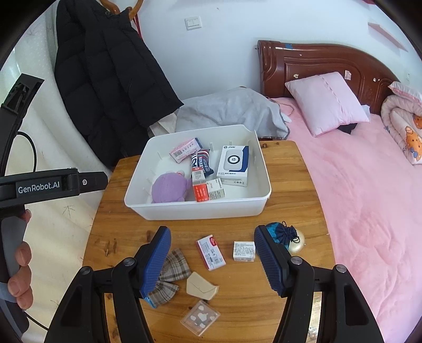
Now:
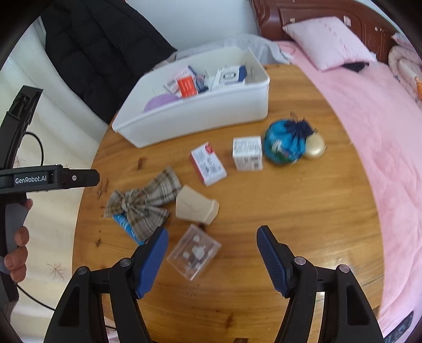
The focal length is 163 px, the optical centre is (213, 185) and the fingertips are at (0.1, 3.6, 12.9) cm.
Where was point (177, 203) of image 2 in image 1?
[187, 284]
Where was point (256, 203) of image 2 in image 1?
[247, 286]
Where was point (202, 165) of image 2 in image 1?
[207, 255]
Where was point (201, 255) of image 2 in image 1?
[204, 319]
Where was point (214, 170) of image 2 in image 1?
[217, 260]
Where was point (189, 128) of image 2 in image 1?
[195, 217]
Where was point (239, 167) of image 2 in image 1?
[236, 259]
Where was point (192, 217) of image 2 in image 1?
[200, 296]
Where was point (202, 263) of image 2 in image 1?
[205, 324]
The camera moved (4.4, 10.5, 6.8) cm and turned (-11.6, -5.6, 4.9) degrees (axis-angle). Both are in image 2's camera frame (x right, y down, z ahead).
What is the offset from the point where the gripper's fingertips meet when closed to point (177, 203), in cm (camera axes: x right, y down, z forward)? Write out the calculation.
In image 1: (187, 284)
Lens distortion: too large to triangulate
Depth ~ 22.7 cm
Right of the camera ~ -5.2 cm
Down from the camera ~ 2.6 cm
Offset = (right, down, depth) - fingertips = (-5.2, 2.6, 22.7) - (0.1, 3.6, 12.9) = (-5.3, -1.0, 9.8) cm
Would the fingertips close on that exact spot? no
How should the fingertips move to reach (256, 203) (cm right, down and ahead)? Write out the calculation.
In image 1: (247, 286)
Lens distortion: too large to triangulate
Depth ~ 21.6 cm
Right of the camera ~ 5.8 cm
Down from the camera ~ 2.5 cm
Offset = (right, down, depth) - fingertips = (5.8, 2.5, 21.6) - (0.1, 3.6, 12.9) = (5.7, -1.1, 8.7) cm
Would the fingertips close on that exact spot? no
